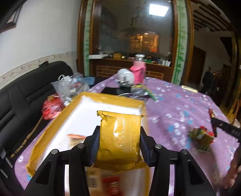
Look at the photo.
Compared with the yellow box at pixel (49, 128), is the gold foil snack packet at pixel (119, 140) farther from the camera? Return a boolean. False
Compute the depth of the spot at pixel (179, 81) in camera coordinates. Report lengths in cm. 122.7cm.
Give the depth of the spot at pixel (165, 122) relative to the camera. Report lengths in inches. 10.2in.
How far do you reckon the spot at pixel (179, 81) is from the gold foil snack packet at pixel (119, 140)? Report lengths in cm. 154.3cm.
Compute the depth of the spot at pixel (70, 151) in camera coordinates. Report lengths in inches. 2.6in.
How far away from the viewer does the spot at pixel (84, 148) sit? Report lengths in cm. 7.3cm.
